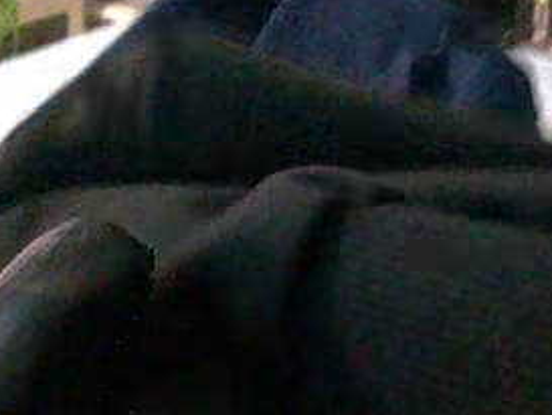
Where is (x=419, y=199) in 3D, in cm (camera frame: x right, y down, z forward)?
(2.0, -0.1, 11.1)

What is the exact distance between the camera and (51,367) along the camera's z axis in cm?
7.1

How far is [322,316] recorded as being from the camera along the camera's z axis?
96 mm

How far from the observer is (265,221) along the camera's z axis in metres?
0.10

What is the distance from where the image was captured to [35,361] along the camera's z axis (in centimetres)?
7.0

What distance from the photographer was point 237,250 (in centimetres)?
10.2

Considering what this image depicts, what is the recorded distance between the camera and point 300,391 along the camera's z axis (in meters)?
0.10

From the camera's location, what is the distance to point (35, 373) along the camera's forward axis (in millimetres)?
69

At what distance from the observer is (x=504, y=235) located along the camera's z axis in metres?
0.09

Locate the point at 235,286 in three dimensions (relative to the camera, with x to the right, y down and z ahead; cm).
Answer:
(-0.5, 1.0, 10.1)

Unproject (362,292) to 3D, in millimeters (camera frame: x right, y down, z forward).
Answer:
(10, 10, 94)

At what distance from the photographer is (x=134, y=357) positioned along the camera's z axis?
9.0 cm
